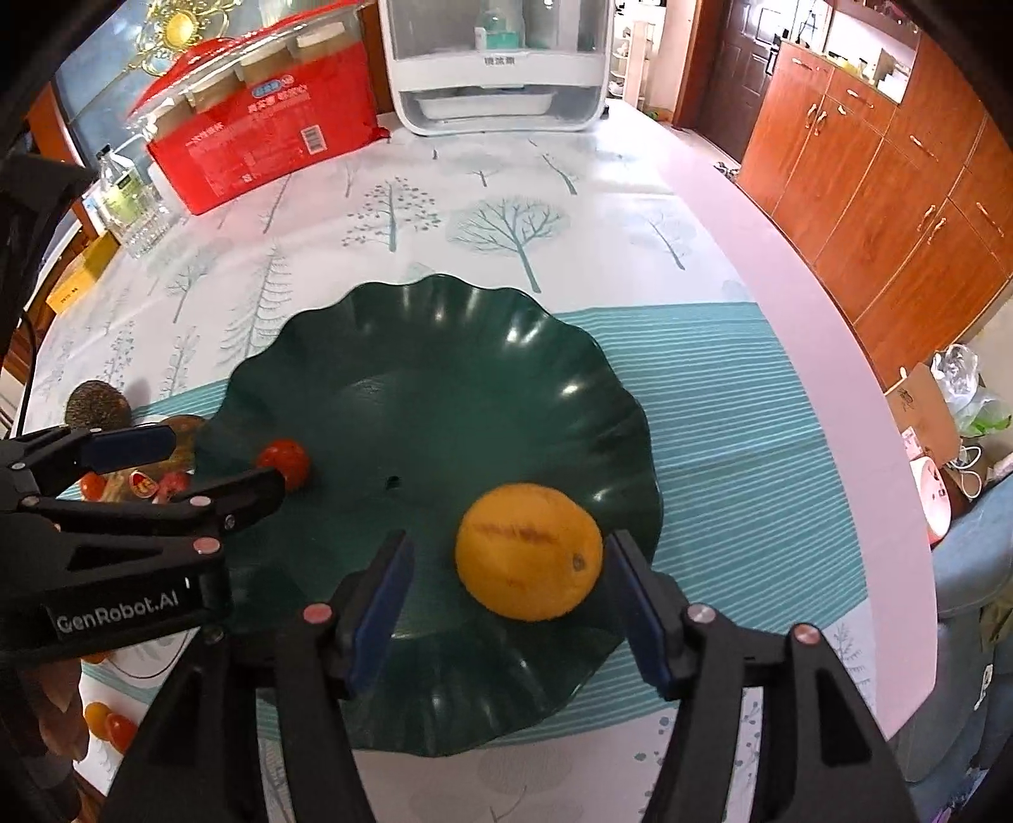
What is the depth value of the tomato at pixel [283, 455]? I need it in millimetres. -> 165 millimetres
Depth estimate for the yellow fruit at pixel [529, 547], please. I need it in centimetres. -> 12.4 centimetres
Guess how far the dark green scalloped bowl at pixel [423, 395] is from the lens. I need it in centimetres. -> 19.7 centimetres
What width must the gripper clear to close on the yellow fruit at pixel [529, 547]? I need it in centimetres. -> 5.3 centimetres
